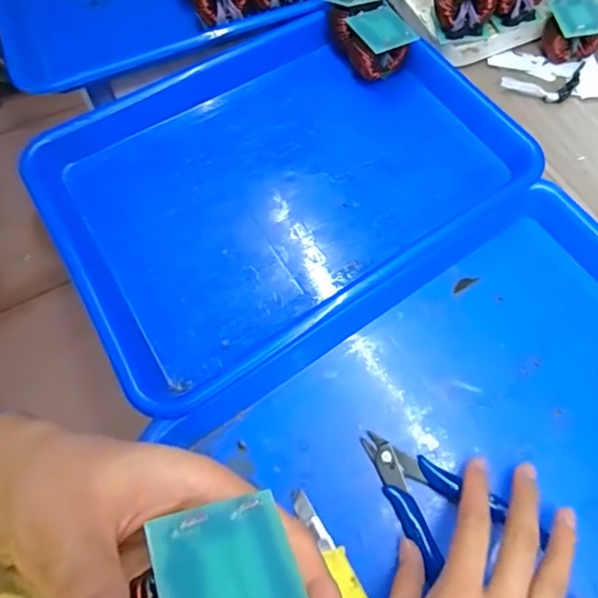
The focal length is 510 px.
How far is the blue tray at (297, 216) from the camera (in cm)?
38.9
